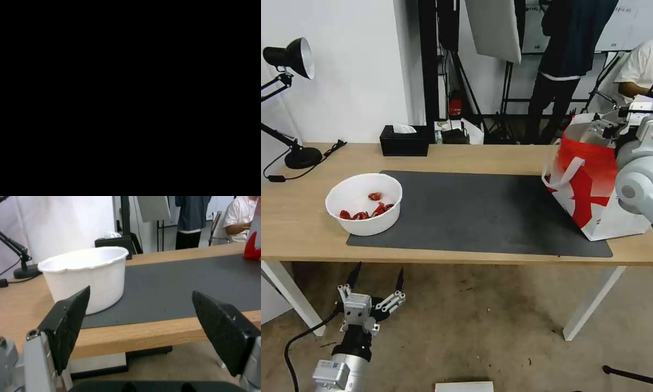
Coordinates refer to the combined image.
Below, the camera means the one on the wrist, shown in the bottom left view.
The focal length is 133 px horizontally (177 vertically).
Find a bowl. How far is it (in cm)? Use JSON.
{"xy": [89, 274], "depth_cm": 27.6}
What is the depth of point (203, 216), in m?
1.933
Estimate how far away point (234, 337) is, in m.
0.078
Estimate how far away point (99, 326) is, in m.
0.289
